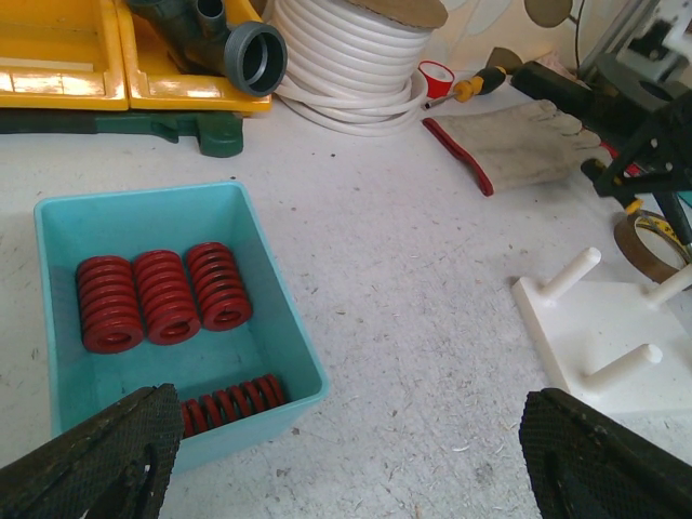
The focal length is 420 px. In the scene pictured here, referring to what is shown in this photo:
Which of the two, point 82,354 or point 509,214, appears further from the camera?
point 509,214

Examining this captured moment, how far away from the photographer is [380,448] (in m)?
0.26

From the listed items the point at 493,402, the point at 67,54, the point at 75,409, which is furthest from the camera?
the point at 67,54

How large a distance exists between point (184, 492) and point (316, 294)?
0.15 metres

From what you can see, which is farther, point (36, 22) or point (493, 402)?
point (36, 22)

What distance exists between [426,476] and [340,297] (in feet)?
0.43

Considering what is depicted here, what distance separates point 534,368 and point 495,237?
13.6 centimetres

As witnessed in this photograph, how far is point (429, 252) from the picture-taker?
0.37 m

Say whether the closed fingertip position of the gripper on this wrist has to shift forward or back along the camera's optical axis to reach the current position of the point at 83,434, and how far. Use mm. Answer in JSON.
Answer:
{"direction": "back", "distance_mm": 27}

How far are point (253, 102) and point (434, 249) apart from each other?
208 millimetres

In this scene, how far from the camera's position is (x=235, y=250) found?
0.28 m

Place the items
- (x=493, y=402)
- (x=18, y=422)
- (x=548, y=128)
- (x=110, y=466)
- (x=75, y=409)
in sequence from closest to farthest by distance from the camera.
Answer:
(x=110, y=466)
(x=75, y=409)
(x=18, y=422)
(x=493, y=402)
(x=548, y=128)

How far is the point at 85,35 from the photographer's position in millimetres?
417

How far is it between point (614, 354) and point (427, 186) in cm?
22.6

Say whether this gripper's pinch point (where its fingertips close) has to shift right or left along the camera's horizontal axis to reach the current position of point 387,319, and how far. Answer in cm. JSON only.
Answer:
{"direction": "right", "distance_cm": 2.5}

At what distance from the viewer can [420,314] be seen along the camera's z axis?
0.33 meters

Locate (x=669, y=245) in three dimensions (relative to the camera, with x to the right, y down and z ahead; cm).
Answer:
(36.2, -2.2, 47.6)

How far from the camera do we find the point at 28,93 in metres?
0.30

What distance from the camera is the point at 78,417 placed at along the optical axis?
0.18 m

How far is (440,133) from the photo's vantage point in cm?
48.6

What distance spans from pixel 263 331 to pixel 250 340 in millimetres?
22

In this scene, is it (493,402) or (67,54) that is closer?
(493,402)

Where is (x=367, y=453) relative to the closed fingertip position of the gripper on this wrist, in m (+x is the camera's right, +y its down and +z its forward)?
(0.008, 0.079, 0.155)

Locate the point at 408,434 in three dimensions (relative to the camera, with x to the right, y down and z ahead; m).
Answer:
(0.035, 0.107, 0.266)

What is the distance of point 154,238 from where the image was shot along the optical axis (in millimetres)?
260

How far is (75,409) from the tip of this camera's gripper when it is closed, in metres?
0.14

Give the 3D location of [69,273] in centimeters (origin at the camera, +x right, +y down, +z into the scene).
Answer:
(-15.6, 0.5, 23.0)
